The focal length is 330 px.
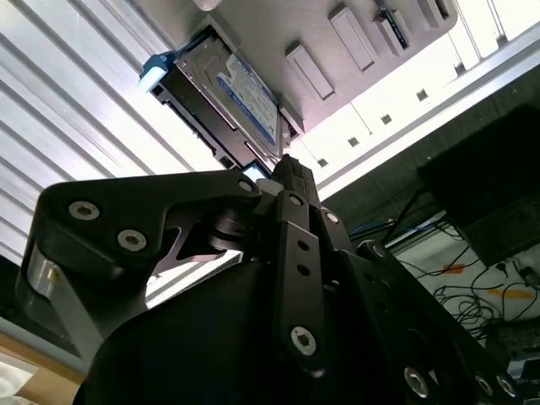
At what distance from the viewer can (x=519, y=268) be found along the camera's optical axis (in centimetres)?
139.7

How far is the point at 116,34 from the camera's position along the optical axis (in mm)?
302

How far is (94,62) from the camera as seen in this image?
31.5 cm

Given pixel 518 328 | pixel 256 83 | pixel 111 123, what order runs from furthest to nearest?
pixel 518 328 > pixel 111 123 > pixel 256 83

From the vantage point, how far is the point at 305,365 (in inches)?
2.38

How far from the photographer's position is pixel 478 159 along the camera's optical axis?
1.140 metres

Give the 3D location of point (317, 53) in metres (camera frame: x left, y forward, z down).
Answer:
(-0.044, 0.301, -0.133)

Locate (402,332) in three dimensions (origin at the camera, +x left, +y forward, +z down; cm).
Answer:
(-3.1, 7.7, 3.1)

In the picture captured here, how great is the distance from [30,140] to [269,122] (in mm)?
280

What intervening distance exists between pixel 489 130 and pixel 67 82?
1.295 meters

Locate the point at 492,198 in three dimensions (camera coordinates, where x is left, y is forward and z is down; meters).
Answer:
(-0.677, 1.003, -0.006)

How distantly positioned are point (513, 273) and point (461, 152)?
2.075 feet

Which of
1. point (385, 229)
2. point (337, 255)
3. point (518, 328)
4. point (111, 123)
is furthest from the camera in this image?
point (518, 328)

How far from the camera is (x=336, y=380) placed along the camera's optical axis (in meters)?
0.066

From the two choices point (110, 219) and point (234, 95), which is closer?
point (110, 219)

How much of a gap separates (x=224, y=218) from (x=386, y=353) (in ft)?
0.202

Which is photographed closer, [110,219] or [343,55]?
[110,219]

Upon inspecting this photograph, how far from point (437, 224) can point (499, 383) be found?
1311mm

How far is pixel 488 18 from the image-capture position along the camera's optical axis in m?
0.290

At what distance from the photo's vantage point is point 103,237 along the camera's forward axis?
0.071 metres

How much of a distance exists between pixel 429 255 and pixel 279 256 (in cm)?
142.7

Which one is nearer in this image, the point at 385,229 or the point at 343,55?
the point at 343,55

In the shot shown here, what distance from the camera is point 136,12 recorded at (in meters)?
0.292
